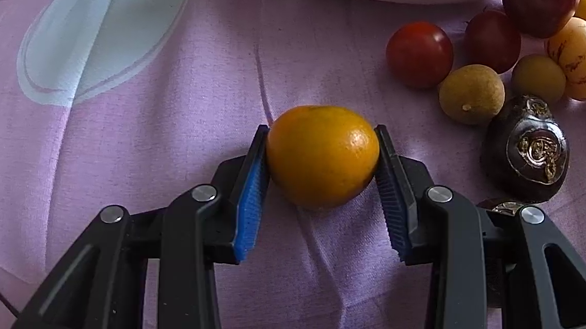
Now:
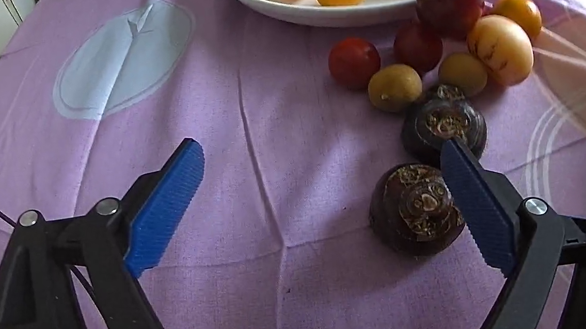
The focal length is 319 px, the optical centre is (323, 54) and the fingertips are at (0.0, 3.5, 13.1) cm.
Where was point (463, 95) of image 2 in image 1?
[549, 112]
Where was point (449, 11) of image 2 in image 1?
[546, 9]
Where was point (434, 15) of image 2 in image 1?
[529, 12]
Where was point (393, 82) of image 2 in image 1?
[479, 89]
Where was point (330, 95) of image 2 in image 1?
[385, 93]
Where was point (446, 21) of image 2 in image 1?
[539, 21]
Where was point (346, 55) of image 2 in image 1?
[414, 45]
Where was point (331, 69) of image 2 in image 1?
[389, 60]
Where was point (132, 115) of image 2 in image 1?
[111, 104]
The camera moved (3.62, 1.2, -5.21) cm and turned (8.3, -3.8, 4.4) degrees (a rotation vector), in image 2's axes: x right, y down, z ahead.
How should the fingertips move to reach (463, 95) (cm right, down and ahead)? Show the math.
In image 1: (549, 112)
Lens distortion: too large to triangulate
Depth ≈ 15.4 cm
Right of the camera ≈ 7.3 cm
Down from the camera ≈ 2.2 cm
From the fingertips = (right, down, depth) − fingertips = (7.3, 2.2, 15.4) − (0.0, 3.5, 13.1) = (7.3, -1.3, 2.3) cm
Between the fingers? no
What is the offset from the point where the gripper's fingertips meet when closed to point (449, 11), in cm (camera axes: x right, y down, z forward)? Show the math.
In image 1: (546, 9)
Lens distortion: too large to triangulate
Depth ≈ 16.0 cm
Right of the camera ≈ 6.7 cm
Down from the camera ≈ -2.3 cm
From the fingertips = (right, down, depth) − fingertips = (6.7, -2.3, 16.0) − (0.0, 3.5, 13.1) = (6.7, -5.8, 2.9) cm
Between the fingers? no
